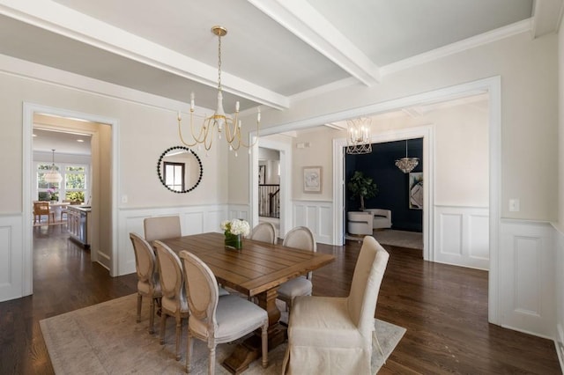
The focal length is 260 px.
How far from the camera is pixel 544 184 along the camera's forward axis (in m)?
2.26

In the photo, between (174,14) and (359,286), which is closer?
(359,286)

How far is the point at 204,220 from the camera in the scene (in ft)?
16.4

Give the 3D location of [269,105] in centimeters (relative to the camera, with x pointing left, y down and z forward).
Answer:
(20, -130, 405)

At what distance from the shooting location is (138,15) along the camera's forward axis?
2.21 metres

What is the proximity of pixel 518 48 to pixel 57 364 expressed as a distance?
4660mm

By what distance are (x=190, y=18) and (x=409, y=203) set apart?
785 cm

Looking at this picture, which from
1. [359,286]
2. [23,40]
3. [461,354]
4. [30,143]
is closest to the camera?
[359,286]

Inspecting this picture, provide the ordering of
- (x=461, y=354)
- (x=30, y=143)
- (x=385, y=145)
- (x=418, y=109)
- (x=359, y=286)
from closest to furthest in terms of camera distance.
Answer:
(x=359, y=286), (x=461, y=354), (x=30, y=143), (x=418, y=109), (x=385, y=145)

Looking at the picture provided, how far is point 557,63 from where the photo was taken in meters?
2.20

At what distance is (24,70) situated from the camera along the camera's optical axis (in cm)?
304

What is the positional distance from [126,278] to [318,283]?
2.78 m

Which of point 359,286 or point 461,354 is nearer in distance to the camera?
point 359,286

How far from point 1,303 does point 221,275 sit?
3015 mm

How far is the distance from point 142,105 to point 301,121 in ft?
8.35

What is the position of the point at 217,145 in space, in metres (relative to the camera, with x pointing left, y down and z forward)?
(1.32, -0.85, 5.25)

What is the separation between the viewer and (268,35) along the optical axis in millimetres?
2486

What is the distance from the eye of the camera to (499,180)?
246 centimetres

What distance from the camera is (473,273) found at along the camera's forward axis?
3.97 metres

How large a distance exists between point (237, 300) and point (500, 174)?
2668mm

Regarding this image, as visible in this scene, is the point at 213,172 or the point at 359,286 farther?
the point at 213,172

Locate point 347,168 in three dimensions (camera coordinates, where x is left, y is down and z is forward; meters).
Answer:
(-1.93, -0.56, 7.57)

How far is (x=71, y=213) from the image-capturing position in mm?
6535
